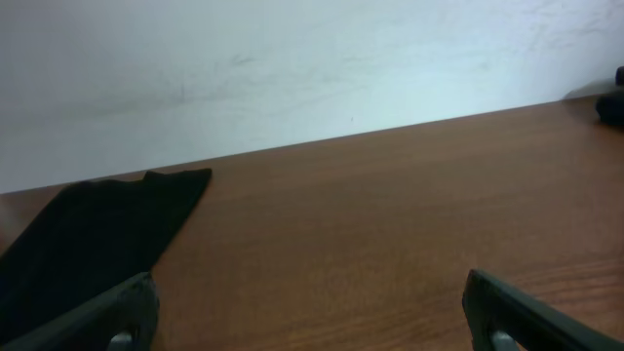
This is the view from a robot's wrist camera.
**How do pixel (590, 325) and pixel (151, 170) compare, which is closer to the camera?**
pixel (590, 325)

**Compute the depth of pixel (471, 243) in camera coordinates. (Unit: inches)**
approximately 14.0 inches

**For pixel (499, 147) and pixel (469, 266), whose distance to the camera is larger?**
pixel (499, 147)

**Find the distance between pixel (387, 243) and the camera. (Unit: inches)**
approximately 14.6 inches

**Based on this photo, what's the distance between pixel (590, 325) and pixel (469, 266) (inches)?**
approximately 4.0 inches

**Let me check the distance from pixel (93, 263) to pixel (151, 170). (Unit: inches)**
approximately 9.9 inches

